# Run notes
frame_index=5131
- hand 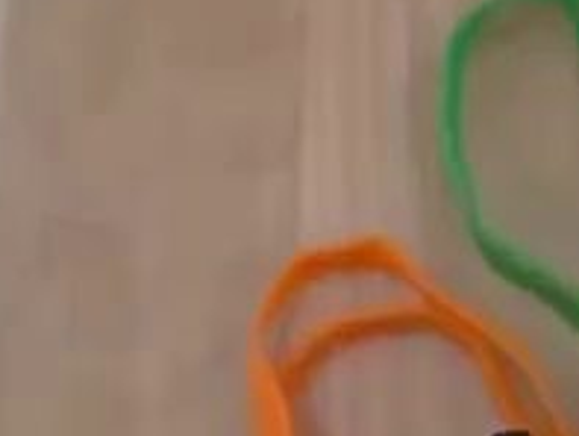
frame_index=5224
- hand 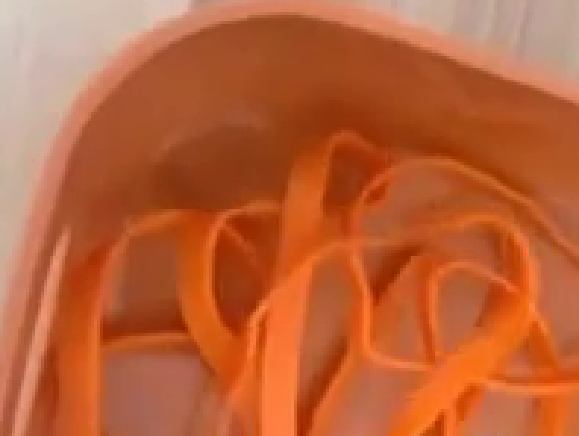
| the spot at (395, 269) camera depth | 183 mm |
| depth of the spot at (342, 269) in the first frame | 132 mm |
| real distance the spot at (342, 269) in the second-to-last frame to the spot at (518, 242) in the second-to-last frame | 24 mm |
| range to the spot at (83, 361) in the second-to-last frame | 137 mm |
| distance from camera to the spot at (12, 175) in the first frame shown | 151 mm |
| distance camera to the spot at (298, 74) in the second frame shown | 157 mm |
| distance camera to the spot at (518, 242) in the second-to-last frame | 127 mm |
